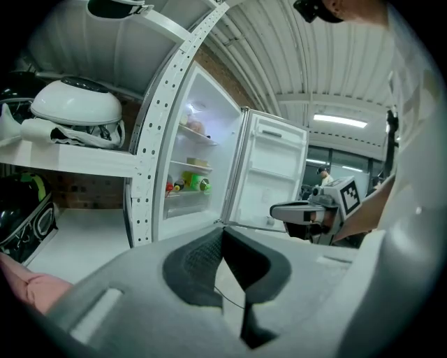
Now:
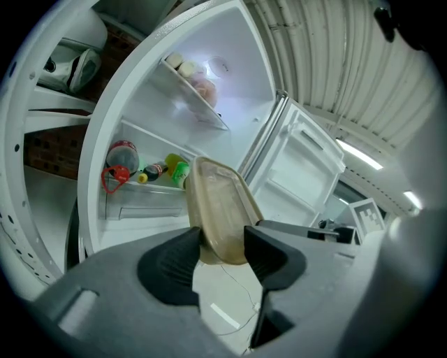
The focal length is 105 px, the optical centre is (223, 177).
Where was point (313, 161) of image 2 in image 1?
[279, 146]
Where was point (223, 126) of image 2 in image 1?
[214, 143]
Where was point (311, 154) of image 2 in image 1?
[276, 142]
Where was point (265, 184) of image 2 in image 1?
[249, 172]
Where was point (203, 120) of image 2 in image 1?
[200, 142]
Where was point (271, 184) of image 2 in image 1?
[254, 171]
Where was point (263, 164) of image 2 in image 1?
[245, 160]
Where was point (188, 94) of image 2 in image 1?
[187, 131]
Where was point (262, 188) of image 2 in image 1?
[249, 174]
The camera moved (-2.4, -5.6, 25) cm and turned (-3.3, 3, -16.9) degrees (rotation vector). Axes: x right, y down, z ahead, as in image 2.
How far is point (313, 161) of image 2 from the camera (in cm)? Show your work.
Match in image 1: (279, 146)
Lens distortion: too large to triangulate
Estimated depth ≈ 40.0 cm
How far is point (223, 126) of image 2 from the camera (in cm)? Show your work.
Match in image 1: (214, 143)
Lens distortion: small
Corrected for the turn = (214, 143) rotated by (3.3, -3, 16.9) degrees = (220, 134)
Disparity in y = 134 - 126 = 8 px, too small to triangulate
Estimated depth ≈ 52.5 cm
